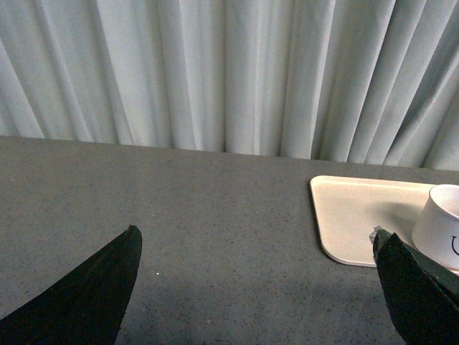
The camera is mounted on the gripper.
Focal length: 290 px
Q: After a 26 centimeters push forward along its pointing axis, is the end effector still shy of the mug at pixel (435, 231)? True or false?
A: False.
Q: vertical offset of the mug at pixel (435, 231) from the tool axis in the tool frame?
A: 17.5 centimeters down.
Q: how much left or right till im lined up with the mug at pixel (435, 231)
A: 25.8 centimeters to the right.
